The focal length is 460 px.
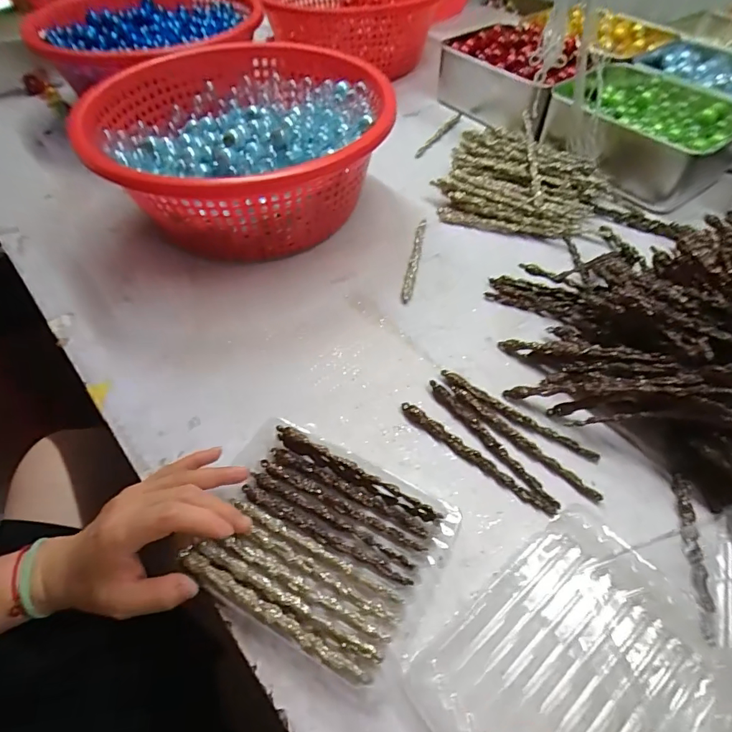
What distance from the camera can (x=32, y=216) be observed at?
24.26 inches

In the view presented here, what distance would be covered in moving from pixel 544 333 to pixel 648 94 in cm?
47.3

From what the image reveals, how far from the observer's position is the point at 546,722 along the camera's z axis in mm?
289

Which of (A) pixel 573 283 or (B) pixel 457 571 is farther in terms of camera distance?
(A) pixel 573 283

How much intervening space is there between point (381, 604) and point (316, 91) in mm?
636

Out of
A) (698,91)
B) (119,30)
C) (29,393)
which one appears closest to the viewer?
(698,91)

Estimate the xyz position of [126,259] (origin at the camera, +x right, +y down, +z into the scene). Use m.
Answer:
(-0.293, -0.131, 0.559)

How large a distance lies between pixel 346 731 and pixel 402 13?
977 millimetres

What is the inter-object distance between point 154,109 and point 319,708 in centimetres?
70.2

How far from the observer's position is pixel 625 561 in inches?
12.76

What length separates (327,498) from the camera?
0.37 metres

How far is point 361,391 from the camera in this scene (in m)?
0.44

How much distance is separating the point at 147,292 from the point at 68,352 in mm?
106

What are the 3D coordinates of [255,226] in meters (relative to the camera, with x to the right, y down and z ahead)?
(-0.122, -0.154, 0.504)

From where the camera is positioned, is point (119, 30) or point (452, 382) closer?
point (452, 382)

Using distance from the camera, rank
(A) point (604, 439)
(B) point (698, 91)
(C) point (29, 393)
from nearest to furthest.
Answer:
(A) point (604, 439), (B) point (698, 91), (C) point (29, 393)

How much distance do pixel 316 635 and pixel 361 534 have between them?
0.08m

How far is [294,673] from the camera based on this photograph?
0.31 metres

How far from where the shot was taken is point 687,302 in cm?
37.9

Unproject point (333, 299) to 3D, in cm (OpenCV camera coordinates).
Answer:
(-3.7, -7.5, 52.0)

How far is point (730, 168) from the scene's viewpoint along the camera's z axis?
648 mm

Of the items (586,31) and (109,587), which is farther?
(586,31)

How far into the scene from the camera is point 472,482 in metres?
0.39
